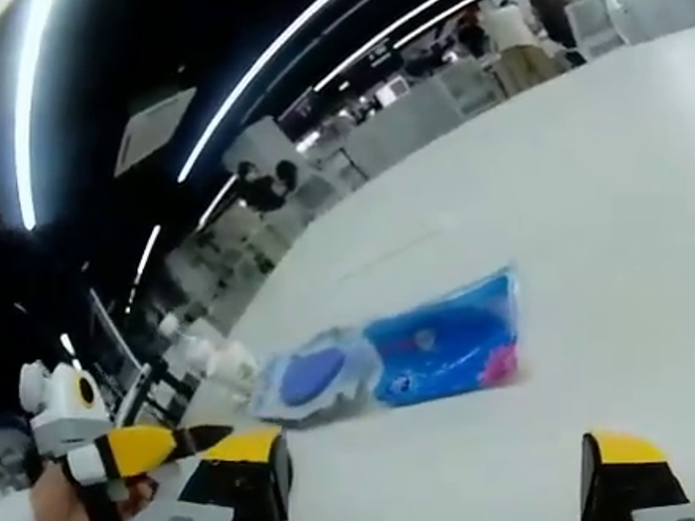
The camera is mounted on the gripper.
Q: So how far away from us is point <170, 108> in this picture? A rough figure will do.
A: Estimated at 300 cm.
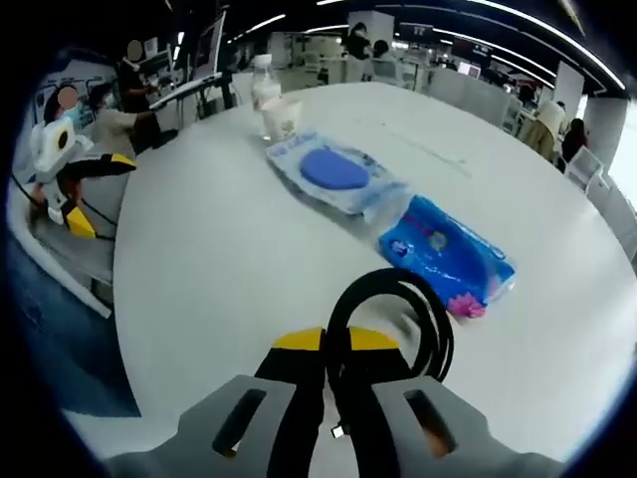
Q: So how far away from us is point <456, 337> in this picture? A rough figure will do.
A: Estimated at 14 cm.
